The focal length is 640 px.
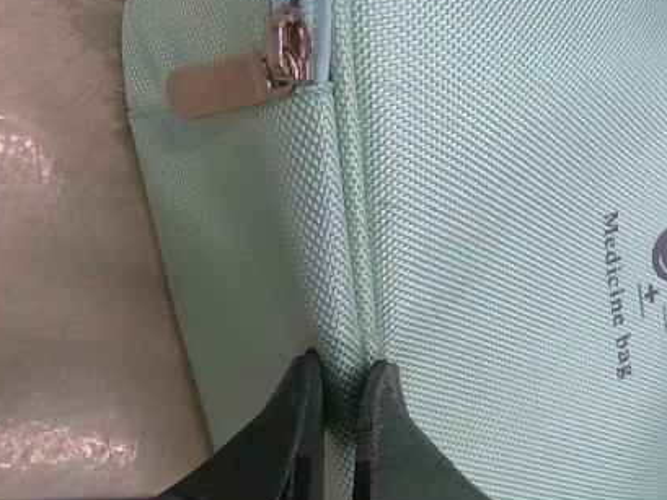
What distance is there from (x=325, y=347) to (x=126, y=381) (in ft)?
0.286

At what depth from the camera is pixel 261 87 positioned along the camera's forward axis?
0.406ft

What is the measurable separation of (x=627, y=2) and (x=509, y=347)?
0.325 feet

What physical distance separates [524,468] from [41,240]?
0.144 metres

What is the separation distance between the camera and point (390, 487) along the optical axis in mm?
76

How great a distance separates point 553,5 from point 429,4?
41mm

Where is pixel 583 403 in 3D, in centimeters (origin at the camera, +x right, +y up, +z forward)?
(7.2, -4.4, 17.7)

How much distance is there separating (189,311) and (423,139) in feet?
0.294

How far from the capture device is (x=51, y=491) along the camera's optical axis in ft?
0.594

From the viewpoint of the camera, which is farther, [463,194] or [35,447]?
[35,447]

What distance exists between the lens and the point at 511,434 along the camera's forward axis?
0.535ft

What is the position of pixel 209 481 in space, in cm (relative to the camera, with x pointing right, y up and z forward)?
(-1.5, -2.9, 8.0)

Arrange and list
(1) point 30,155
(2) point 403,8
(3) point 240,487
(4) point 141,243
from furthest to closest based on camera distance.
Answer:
(4) point 141,243 > (1) point 30,155 > (2) point 403,8 > (3) point 240,487

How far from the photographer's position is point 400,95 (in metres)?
0.129

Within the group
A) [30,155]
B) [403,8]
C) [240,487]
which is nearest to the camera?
[240,487]

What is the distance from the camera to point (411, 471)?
0.081 m

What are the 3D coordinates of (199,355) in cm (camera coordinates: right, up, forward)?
(-3.9, -3.1, 19.1)

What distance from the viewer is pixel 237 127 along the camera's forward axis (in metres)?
0.136

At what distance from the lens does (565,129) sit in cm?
15.9

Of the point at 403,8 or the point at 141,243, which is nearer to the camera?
the point at 403,8

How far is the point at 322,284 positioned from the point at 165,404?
0.096 m

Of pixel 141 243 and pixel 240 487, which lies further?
pixel 141 243

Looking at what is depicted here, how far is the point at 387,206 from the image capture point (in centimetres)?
13.1
